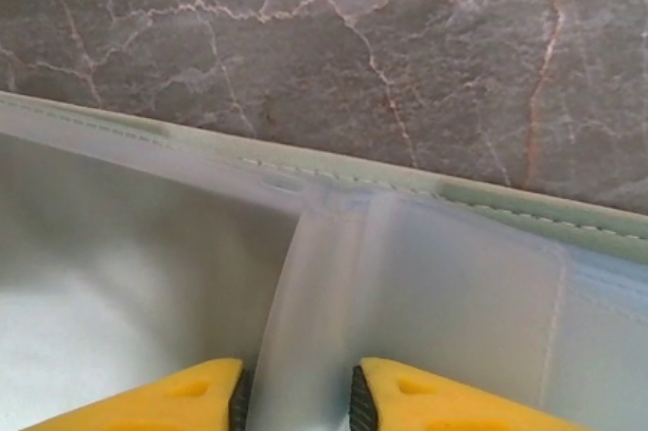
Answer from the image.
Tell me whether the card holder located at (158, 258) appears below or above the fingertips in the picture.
The card holder located at (158, 258) appears above the fingertips in the picture.
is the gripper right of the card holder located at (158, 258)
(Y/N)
Y
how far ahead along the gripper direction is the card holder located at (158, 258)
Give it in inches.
I'd say 0.3 in.
